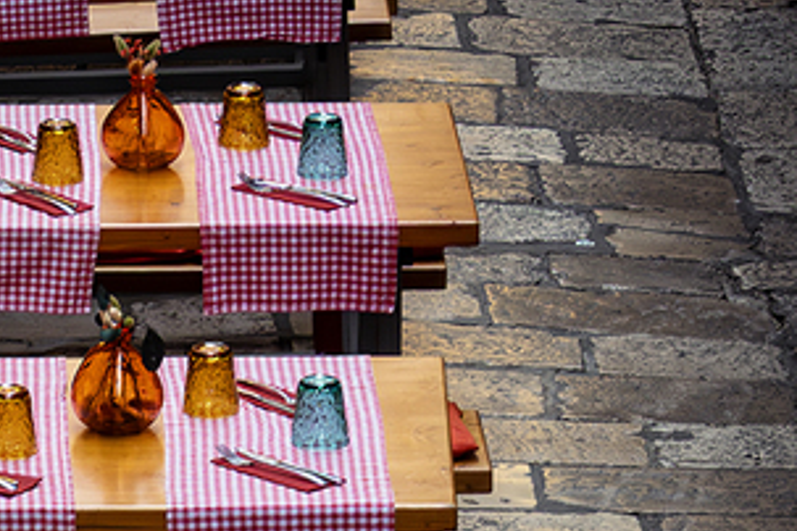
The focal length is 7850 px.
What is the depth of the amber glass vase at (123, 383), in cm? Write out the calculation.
Endpoints: (125, 317), (124, 435)
Physical size ~ 17.7 cm
Size in pixels = sqrt((125 - 124)**2 + (435 - 317)**2) = 118 px
Distance = focal length * physical size / size in pixels = 7850 * 17.7 / 118 = 1177.5 cm
